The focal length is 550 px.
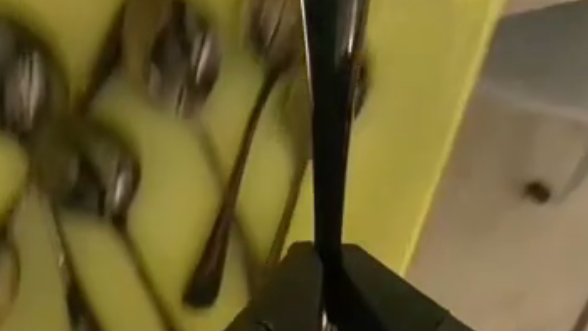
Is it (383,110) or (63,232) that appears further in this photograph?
(383,110)

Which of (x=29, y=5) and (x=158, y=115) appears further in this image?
(x=158, y=115)

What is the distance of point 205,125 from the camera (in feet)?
0.79

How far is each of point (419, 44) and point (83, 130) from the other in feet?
0.51

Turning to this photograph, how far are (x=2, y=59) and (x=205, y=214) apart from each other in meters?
0.11

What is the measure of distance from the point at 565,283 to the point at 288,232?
61.70 inches

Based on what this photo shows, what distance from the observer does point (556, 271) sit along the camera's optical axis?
1563mm

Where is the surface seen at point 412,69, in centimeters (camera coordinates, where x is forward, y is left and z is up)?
(26.0, -5.6, 4.5)

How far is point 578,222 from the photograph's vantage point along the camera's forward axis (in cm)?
154.1

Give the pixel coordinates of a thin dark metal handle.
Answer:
(323, 64)

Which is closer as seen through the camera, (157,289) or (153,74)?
(153,74)

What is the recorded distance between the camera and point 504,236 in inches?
56.44

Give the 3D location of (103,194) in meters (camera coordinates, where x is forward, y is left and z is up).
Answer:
(0.225, 0.080, -0.012)

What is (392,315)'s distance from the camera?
7.4 centimetres

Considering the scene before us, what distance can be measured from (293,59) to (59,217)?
0.12m

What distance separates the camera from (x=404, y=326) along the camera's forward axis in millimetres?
70

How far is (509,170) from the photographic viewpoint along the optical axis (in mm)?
1374

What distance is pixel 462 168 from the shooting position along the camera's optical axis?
1.31 meters
